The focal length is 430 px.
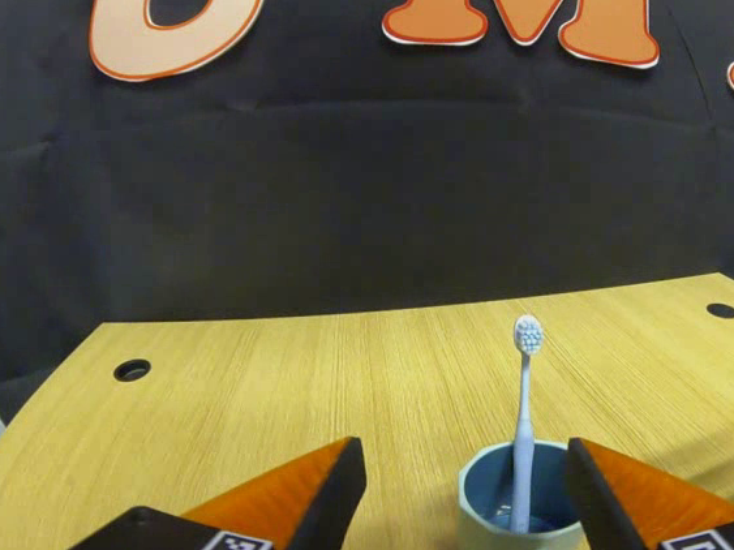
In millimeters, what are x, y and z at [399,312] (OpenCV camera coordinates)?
(45, 60, 585)

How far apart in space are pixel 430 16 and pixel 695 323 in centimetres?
58.2

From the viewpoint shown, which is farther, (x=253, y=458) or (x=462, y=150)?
(x=462, y=150)

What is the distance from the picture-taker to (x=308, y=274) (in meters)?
0.57

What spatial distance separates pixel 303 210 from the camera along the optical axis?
20.59 inches

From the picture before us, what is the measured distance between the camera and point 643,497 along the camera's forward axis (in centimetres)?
8.1

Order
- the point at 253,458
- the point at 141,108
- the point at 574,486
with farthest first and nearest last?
1. the point at 141,108
2. the point at 253,458
3. the point at 574,486

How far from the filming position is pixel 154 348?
1.710 feet

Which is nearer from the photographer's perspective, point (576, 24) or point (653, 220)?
point (576, 24)

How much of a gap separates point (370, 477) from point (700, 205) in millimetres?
688

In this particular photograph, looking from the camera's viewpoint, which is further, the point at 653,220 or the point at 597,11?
the point at 653,220

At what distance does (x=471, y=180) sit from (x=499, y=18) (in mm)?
246

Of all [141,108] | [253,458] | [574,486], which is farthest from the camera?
[141,108]

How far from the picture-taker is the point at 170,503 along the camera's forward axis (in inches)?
10.55

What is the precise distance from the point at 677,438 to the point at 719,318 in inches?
12.11

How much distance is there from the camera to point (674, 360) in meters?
0.37

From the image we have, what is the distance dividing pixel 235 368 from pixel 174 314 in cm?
19.4

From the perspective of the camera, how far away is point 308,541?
9.2 cm

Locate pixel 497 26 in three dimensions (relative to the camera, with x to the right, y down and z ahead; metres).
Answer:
(0.140, -0.347, 0.403)

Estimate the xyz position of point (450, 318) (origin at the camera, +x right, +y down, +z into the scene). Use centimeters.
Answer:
(11.2, 6.8, 55.1)

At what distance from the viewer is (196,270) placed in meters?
0.56

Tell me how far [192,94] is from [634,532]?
57.3 cm

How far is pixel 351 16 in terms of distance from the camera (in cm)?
40.0
